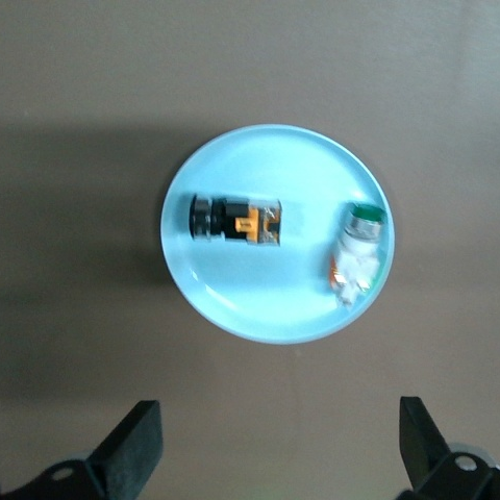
What horizontal direction in the frame should the component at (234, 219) be shifted so that it lines up with the gripper?
Right.

Is the light blue plate at (267, 294) within 5 cm of the axis the gripper points along? Return a boolean.
True

Which vertical direction in image space decreases the gripper's distance from the component?
Up.

